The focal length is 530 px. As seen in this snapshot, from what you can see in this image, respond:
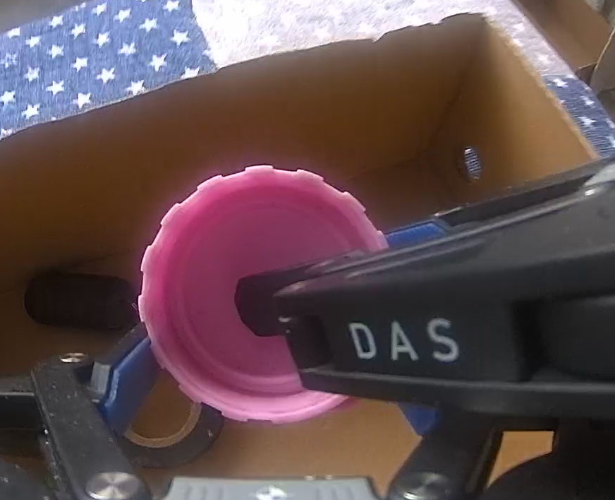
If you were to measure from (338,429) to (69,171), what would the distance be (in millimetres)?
179

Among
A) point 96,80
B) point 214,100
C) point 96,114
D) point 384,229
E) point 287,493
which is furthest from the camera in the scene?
point 96,80

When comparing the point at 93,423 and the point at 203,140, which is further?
the point at 203,140

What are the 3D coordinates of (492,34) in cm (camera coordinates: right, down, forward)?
(9.0, -10.1, 22.6)

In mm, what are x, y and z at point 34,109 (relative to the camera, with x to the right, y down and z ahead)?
(-193, -98, 329)

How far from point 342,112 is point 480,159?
8.4 centimetres

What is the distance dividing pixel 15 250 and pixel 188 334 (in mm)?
148

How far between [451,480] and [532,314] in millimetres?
25

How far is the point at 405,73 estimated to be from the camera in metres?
0.243

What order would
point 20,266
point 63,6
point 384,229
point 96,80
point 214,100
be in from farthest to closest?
point 63,6 > point 96,80 > point 384,229 > point 20,266 > point 214,100

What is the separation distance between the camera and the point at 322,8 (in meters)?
0.386

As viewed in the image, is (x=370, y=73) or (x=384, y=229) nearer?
(x=370, y=73)

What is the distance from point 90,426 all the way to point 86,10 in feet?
1.317

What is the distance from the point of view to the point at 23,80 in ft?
1.115

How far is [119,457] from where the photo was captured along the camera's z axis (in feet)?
0.226

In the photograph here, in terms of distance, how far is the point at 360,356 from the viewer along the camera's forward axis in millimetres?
95

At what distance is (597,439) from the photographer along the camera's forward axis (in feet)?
0.227

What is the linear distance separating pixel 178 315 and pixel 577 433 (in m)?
0.112

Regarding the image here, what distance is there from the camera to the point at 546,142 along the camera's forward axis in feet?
0.727

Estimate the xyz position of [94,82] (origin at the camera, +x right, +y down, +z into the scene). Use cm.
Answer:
(-15.3, -11.9, 34.4)

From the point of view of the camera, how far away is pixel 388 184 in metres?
0.315

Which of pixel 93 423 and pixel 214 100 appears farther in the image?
pixel 214 100

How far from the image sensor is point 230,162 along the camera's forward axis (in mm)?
253
